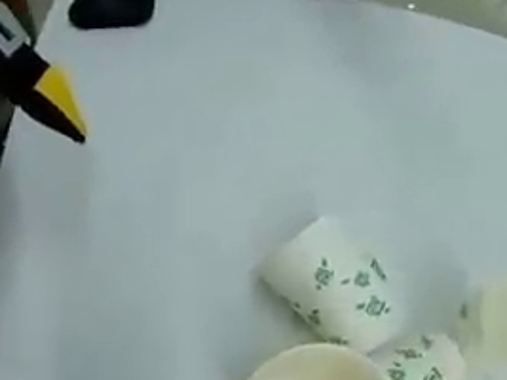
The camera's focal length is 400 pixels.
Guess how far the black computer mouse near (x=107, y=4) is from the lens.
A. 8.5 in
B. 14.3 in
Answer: B. 14.3 in
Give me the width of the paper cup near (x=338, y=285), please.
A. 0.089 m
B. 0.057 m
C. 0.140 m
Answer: B. 0.057 m
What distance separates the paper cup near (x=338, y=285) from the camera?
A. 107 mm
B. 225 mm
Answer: B. 225 mm
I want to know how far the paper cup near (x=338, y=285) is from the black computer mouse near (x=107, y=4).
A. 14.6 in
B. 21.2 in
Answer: A. 14.6 in
